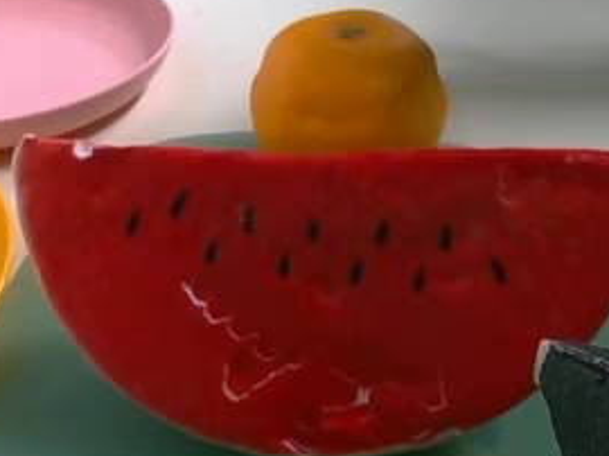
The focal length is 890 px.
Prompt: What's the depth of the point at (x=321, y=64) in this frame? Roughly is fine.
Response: 13 in

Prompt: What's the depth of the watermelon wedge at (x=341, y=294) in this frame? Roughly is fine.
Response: 8 in

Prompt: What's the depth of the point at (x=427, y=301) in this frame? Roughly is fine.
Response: 8 in

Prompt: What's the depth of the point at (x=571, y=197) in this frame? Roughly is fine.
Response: 8 in

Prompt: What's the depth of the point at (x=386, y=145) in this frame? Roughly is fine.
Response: 13 in

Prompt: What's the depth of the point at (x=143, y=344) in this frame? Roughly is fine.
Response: 8 in

